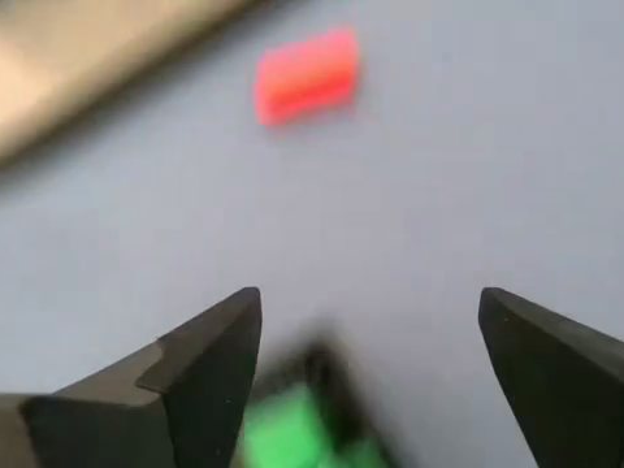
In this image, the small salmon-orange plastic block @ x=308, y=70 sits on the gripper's left.
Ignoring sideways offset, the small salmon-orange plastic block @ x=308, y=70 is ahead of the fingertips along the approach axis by 197 millimeters.
